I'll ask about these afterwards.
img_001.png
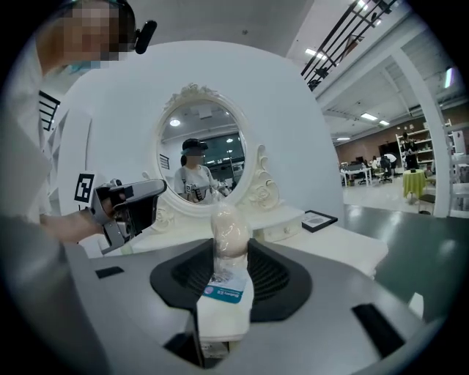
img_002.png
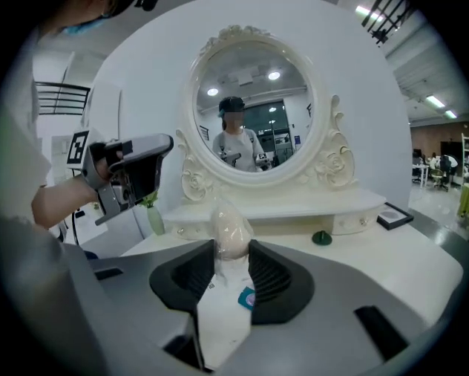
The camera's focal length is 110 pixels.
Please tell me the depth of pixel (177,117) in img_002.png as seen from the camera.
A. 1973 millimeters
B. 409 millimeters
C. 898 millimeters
B
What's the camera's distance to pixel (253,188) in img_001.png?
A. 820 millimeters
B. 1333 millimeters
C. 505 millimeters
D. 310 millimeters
C
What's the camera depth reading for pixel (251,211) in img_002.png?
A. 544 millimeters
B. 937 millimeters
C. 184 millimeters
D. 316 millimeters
D
